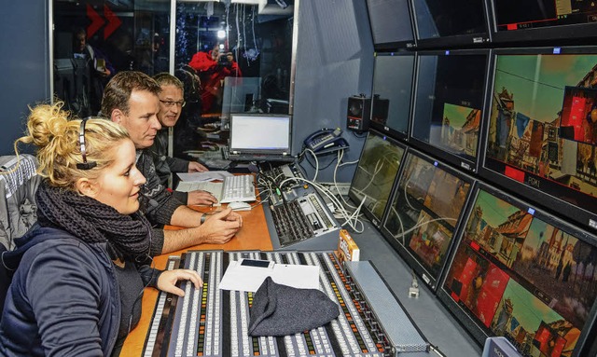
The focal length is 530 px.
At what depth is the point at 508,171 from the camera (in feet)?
5.43

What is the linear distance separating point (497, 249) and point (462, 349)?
0.32 m

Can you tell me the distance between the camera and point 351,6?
355 centimetres

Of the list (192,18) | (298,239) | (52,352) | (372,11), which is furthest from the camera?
(192,18)

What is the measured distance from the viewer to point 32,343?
1293 mm

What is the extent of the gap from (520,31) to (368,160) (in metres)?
1.45

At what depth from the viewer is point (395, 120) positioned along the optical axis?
2762 millimetres

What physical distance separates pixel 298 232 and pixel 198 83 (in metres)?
2.16

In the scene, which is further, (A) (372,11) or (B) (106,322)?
(A) (372,11)

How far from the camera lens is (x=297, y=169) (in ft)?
10.6

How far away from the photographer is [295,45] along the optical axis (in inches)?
145

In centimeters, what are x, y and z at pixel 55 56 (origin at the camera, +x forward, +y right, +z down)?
(400, -184, -92)

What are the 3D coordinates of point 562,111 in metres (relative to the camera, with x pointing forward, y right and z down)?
(1.41, 0.70, -0.18)

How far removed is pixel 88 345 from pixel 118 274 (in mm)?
370

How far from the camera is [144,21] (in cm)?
402

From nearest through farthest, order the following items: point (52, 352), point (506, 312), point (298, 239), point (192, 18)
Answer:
point (52, 352)
point (506, 312)
point (298, 239)
point (192, 18)

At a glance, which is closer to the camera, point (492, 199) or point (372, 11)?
point (492, 199)

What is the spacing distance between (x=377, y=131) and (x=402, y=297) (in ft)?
4.65

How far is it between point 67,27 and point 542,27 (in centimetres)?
356

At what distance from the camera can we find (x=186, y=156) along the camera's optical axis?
408 centimetres

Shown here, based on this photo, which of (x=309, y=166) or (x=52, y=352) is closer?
(x=52, y=352)

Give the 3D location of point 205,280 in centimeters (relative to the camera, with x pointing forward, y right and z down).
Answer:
(175, -31, 34)

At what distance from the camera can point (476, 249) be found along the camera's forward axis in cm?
170
